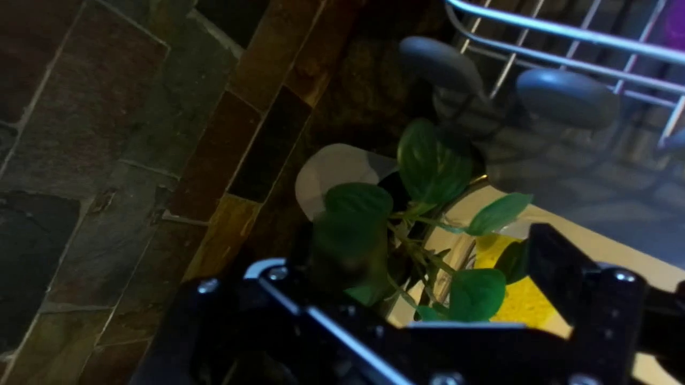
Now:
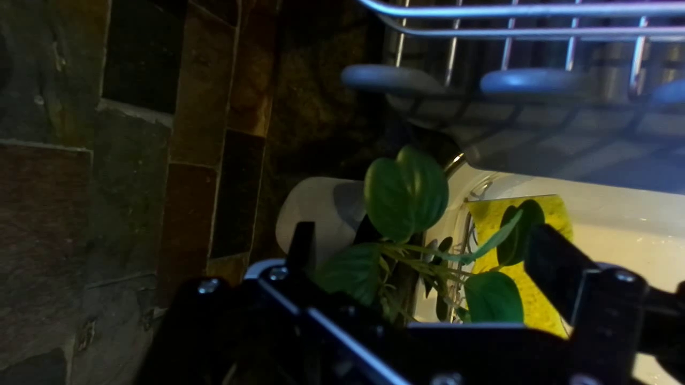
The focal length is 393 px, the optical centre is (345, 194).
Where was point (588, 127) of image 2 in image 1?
[608, 179]
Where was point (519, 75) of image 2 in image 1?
[551, 75]
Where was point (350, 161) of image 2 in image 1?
[380, 150]
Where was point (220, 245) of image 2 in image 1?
[240, 185]
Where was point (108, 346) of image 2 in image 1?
[116, 221]
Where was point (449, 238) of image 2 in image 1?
[449, 252]
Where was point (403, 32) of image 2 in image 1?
[469, 38]
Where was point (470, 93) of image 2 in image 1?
[508, 117]
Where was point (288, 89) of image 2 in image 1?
[348, 73]
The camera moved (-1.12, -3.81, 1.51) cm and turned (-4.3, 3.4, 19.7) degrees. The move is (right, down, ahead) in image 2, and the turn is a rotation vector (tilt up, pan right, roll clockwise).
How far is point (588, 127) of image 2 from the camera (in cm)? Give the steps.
In image 1: (608, 179)
Lens distortion: small
Corrected for the turn = (608, 179) rotated by (4.3, -3.4, -19.7) degrees = (555, 69)
Disparity in y = 69 − 127 = -58 px
Pixels from centre = 69 − 194 = -125 px
Depth = (focal length × move down − pixels from centre × move ahead) ÷ disparity = (393 × (-3.81) − (-125) × 1.51) ÷ (-58) = (-1497.33 − (-188.75)) ÷ (-58) = -1308.58 ÷ (-58) = 22.6 cm
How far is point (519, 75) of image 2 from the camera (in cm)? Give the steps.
In image 1: (551, 75)
Lens distortion: small
Corrected for the turn = (551, 75) rotated by (4.3, -3.4, -19.7) degrees = (472, -14)
Disparity in y = -14 − 75 = -89 px
Pixels from centre = -14 − 194 = -208 px
Depth = (focal length × move down − pixels from centre × move ahead) ÷ disparity = (393 × (-3.81) − (-208) × 1.51) ÷ (-89) = (-1497.33 − (-314.08)) ÷ (-89) = -1183.25 ÷ (-89) = 13.3 cm
